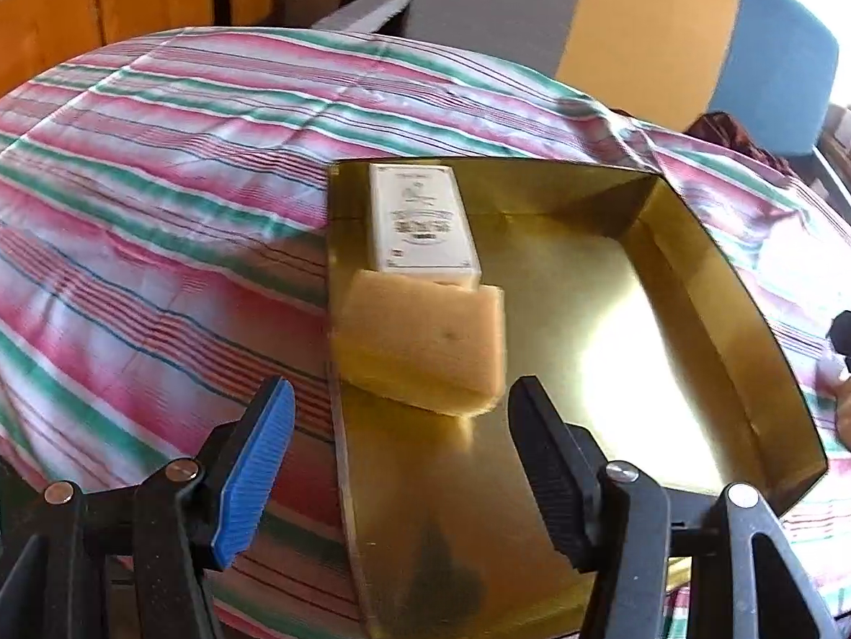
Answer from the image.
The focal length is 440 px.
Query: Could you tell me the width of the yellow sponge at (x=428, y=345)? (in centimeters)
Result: 7.7cm.
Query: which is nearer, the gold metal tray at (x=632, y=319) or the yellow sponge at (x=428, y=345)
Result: The yellow sponge.
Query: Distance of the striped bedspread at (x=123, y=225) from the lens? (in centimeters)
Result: 28.5cm.
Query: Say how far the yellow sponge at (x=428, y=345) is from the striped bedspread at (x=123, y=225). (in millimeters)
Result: 248mm.
